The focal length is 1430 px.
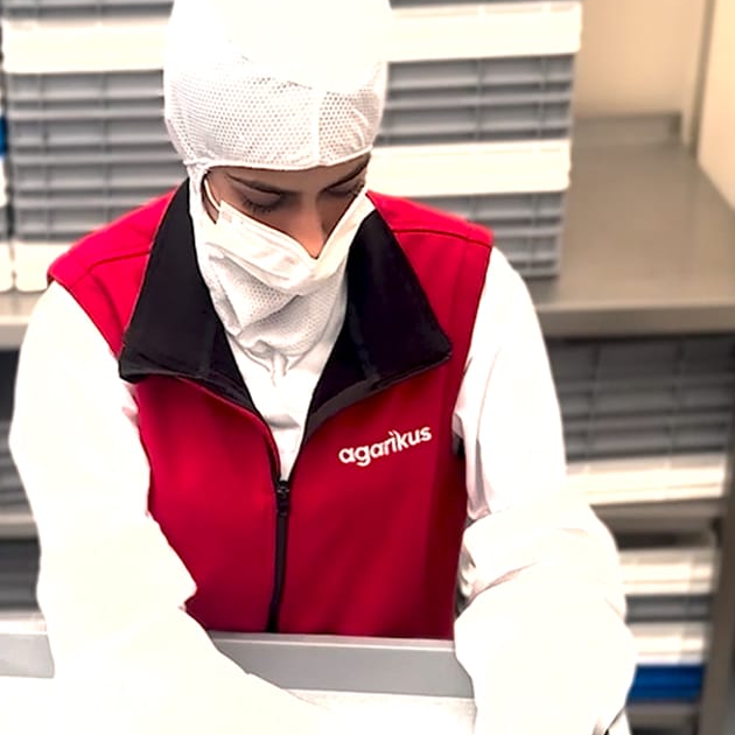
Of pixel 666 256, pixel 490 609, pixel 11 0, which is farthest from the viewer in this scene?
pixel 666 256

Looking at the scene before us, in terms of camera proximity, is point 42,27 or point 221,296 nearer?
point 221,296

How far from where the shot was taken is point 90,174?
1744 millimetres

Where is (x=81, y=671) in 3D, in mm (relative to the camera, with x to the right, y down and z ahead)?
(-216, 229, 1074)

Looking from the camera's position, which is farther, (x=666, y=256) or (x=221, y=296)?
(x=666, y=256)

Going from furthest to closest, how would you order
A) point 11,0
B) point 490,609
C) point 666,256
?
point 666,256 → point 11,0 → point 490,609

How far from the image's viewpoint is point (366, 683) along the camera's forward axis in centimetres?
114

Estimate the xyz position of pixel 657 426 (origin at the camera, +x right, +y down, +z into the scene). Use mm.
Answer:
(394, 80, 1954)

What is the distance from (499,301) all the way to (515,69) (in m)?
0.55

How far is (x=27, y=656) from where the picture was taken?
45.5 inches

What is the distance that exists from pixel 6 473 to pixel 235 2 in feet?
3.34

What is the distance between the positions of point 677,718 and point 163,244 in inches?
50.2

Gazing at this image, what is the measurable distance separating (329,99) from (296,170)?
0.06 metres

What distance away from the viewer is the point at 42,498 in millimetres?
1134

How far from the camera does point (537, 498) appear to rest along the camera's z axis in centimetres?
117

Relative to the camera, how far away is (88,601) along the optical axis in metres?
1.09

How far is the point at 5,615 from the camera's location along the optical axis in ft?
6.58

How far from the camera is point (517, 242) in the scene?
1810mm

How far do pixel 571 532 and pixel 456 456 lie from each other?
6.3 inches

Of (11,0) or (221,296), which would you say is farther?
(11,0)

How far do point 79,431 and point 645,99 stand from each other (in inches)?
53.2

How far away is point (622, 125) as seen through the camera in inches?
87.9

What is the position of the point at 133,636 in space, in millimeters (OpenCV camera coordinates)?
(-177, 204, 1080)
